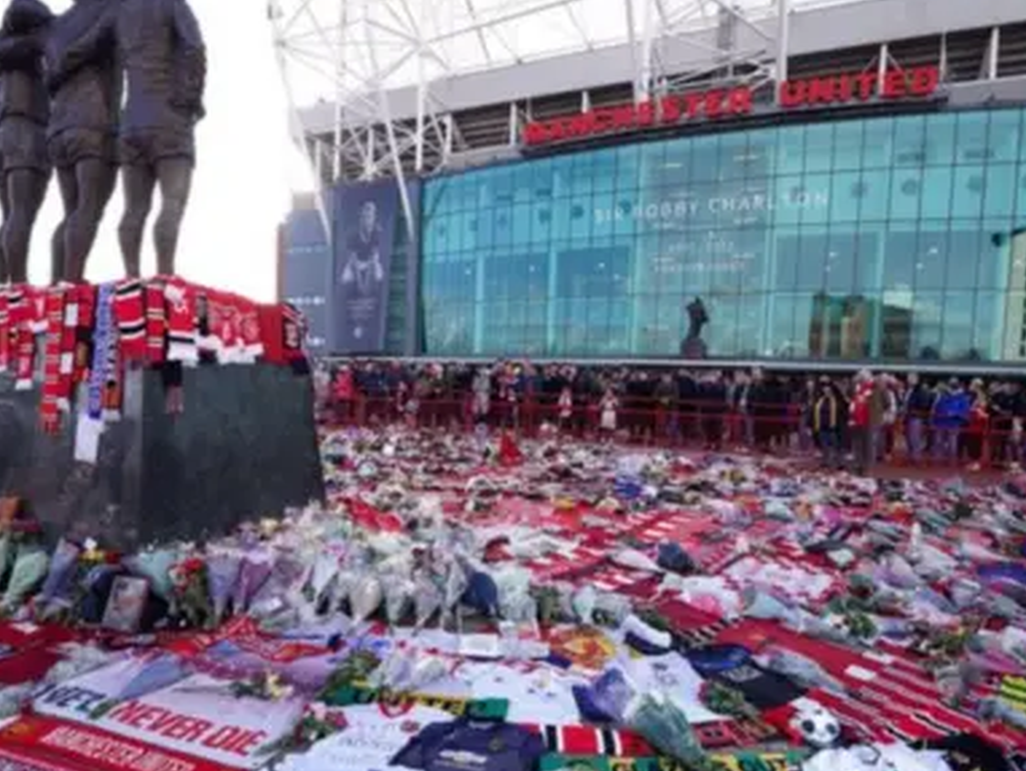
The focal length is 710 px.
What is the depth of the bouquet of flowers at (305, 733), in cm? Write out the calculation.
Opposite edges: (267, 752), (340, 711)
Actual span ≈ 37.7 cm
Apparent span = √((340 - 267)² + (752 - 711)²) = 84 px
Depth = focal length · actual span / apparent span = 710 · 37.7 / 84 = 318.7 cm
